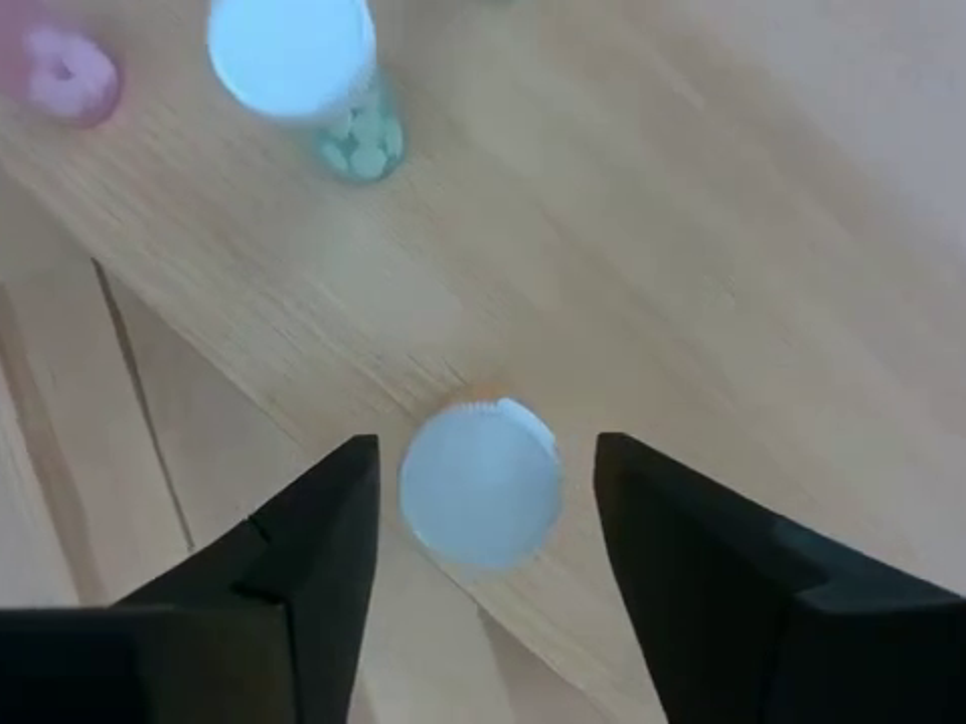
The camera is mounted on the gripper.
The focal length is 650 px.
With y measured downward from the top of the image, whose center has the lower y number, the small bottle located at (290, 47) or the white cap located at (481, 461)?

the small bottle

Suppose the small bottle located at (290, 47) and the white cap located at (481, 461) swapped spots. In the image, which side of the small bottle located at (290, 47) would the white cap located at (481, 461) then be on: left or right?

left

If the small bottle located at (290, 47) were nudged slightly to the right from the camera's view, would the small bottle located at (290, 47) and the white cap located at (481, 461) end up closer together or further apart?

closer together

